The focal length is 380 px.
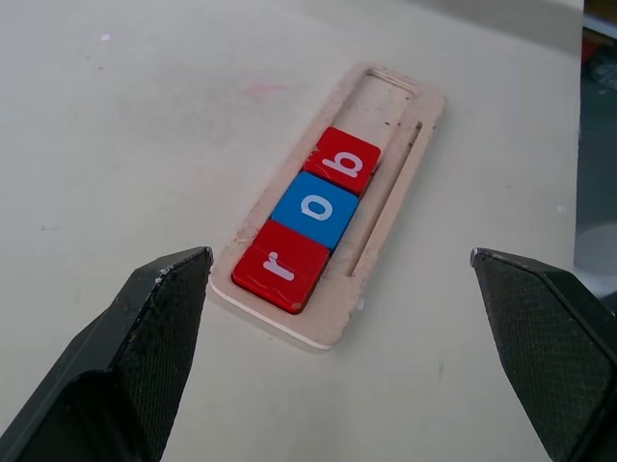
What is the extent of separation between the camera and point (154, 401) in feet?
0.22

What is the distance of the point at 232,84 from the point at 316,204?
9.1 cm

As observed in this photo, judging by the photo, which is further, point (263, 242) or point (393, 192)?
point (393, 192)

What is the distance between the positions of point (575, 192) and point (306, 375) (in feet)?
0.60

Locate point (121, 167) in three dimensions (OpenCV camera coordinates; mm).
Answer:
(-84, -29, 171)

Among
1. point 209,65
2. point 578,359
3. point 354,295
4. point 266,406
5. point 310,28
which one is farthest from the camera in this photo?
point 310,28

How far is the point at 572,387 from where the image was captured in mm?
65

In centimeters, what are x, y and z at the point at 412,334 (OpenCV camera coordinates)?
(4.3, 4.2, 15.7)

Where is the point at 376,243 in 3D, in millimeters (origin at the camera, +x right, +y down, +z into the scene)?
(31, 5, 170)

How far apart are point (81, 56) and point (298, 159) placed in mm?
126

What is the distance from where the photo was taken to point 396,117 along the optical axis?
214 millimetres

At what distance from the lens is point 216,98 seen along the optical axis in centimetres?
20.1

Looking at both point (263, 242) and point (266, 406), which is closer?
point (266, 406)

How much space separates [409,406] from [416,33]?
0.23 meters

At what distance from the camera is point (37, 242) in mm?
148

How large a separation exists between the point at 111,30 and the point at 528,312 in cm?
24.0

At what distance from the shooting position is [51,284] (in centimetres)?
14.1

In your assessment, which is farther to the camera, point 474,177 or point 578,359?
point 474,177

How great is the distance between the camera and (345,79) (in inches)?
8.68

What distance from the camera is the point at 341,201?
0.17 m

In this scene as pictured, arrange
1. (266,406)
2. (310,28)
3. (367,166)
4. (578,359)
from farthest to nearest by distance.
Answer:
(310,28)
(367,166)
(266,406)
(578,359)

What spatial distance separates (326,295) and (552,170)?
0.16m

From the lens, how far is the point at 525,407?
7.8cm
